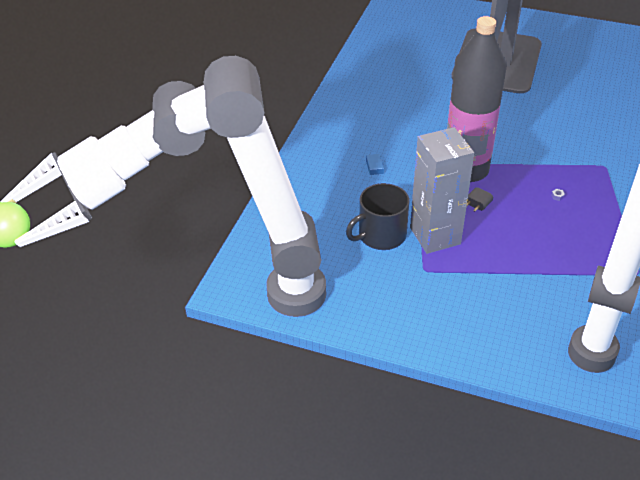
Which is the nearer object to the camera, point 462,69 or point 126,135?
point 126,135

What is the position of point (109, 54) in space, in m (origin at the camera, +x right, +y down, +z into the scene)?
(-0.842, -0.742, 3.385)

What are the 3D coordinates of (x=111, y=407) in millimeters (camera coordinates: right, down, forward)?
(-542, 435, 2200)

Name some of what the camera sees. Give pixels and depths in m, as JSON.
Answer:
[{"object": "block", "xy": [374, 164], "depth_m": 1.597}, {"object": "bottle", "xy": [478, 94], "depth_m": 1.436}]

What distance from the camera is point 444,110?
1739 mm

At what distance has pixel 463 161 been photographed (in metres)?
1.322

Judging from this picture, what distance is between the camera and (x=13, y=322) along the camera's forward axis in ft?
7.900

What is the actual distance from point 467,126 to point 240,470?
3.474 ft

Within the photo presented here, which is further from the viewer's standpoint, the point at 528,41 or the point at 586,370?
the point at 528,41

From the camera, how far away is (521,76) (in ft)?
5.916

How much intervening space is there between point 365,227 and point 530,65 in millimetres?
651

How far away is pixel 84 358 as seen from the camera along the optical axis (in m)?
2.314

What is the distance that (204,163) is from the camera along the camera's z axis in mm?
2895

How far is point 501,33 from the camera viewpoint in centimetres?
192.5

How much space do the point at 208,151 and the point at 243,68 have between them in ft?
6.164

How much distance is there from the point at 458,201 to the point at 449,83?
506 millimetres

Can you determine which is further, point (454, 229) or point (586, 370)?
point (454, 229)

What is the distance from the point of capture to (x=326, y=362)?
229.3 cm
